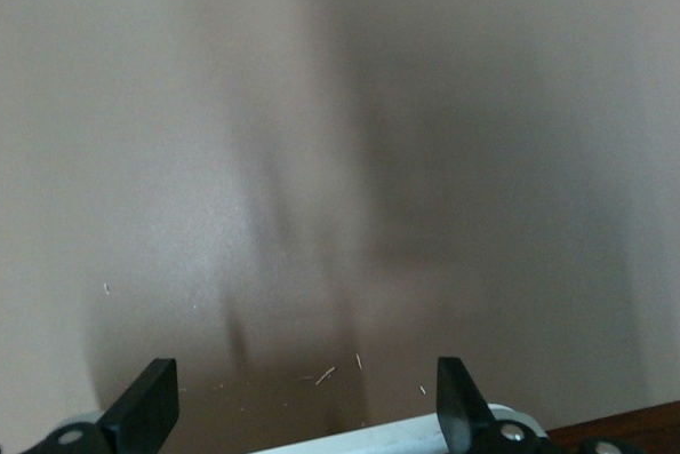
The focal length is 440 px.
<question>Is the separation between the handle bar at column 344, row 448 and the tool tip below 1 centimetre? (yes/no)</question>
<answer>No.</answer>
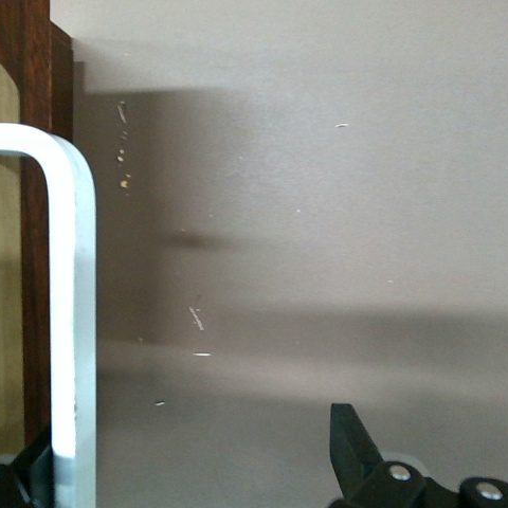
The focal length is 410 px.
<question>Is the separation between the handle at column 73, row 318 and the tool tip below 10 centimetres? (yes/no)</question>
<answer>Yes.</answer>
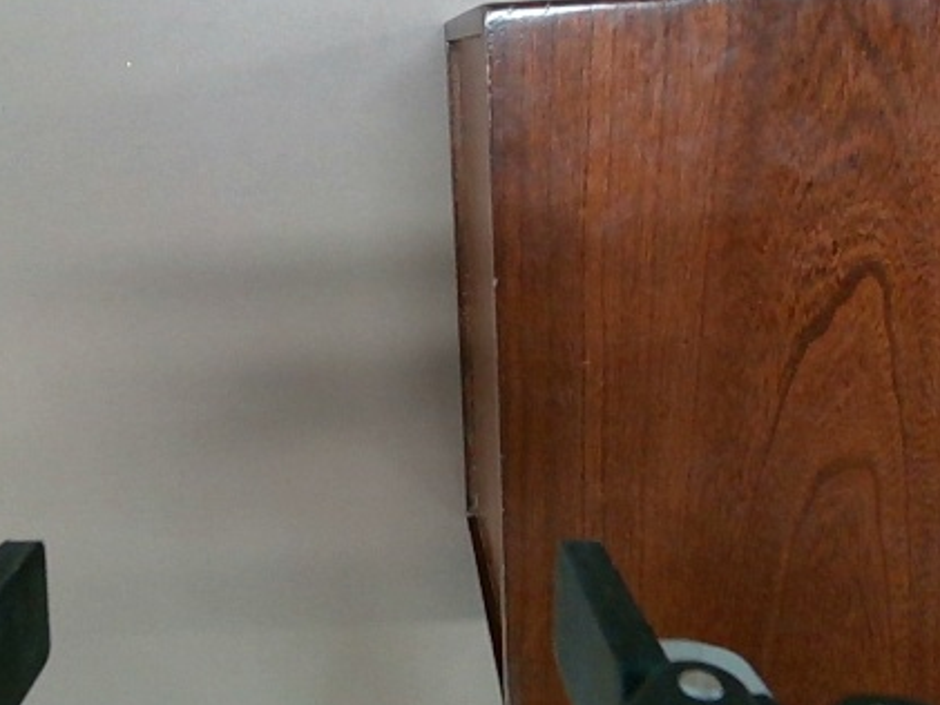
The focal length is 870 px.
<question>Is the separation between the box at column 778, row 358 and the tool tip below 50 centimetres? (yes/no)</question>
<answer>Yes.</answer>
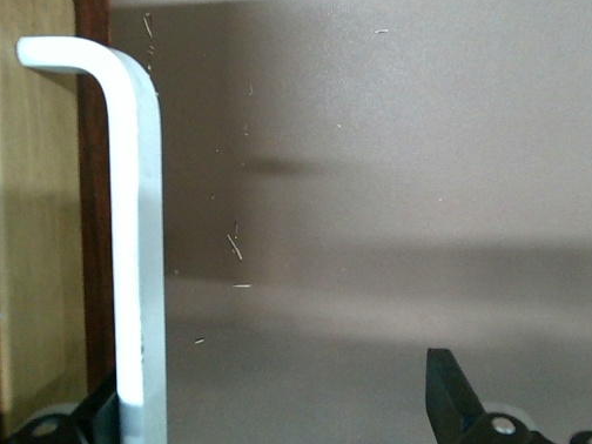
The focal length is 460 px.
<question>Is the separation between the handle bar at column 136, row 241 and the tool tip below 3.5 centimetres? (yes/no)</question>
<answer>No.</answer>
